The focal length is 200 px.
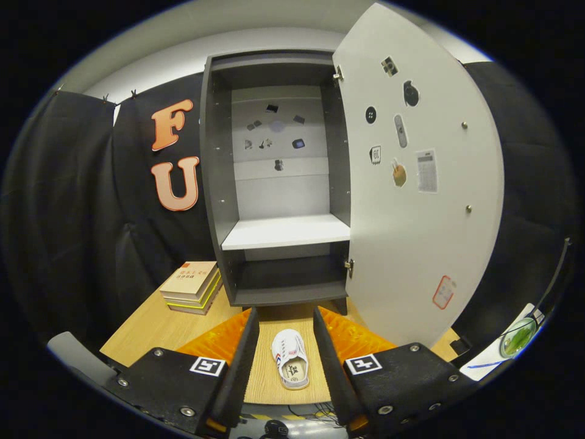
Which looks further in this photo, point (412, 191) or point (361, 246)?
point (361, 246)

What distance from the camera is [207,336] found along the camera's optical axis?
0.295 ft

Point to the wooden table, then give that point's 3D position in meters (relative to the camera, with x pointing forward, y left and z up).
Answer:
[147,332], at (0.397, 0.453, -0.401)

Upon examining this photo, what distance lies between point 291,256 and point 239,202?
11.52 inches

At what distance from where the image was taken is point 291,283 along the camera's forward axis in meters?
0.546

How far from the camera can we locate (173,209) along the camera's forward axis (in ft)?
2.686

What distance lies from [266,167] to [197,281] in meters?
0.498

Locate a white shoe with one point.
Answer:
(290, 358)

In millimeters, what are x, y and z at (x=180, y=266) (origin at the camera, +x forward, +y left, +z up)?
(892, 582, -272)

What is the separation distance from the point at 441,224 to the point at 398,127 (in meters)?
0.167

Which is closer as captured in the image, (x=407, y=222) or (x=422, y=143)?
(x=422, y=143)

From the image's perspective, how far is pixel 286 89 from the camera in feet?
1.980

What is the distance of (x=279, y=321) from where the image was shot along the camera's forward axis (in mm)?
523

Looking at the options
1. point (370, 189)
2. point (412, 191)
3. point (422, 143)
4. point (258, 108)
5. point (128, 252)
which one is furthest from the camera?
point (128, 252)

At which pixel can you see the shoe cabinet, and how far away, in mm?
(281, 183), 687 mm

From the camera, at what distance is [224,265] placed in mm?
437

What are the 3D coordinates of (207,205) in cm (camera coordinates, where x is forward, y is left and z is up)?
(39.3, 17.8, 3.4)

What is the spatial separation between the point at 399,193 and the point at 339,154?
32.5cm

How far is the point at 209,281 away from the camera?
1.993 ft

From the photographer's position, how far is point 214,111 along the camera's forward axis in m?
0.411

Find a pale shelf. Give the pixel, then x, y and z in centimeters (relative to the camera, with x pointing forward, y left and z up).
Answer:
[286, 231], at (52.1, 1.5, -3.7)
